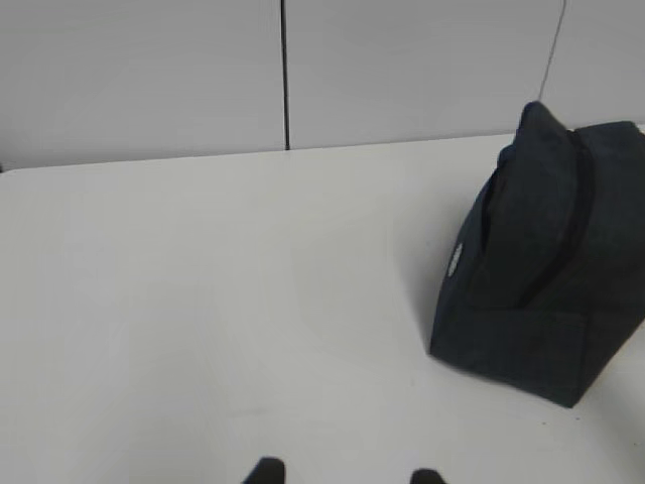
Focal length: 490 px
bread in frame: NO
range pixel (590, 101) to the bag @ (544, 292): 528 millimetres
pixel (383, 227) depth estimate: 568 millimetres
